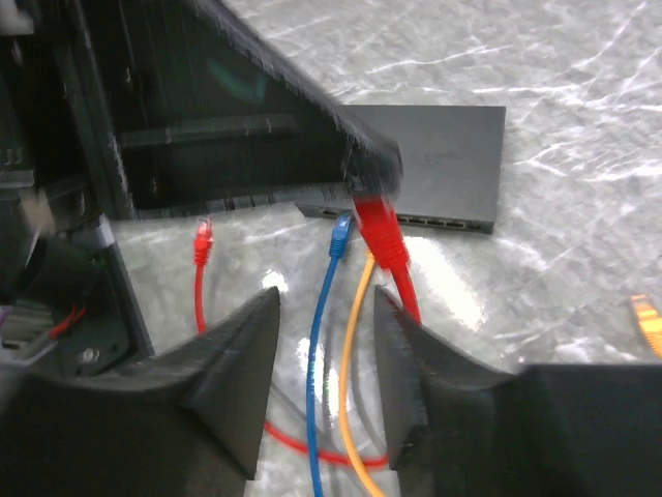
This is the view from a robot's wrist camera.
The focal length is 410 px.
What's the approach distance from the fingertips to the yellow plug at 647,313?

about 0.058 metres

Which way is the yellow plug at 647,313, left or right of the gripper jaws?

right

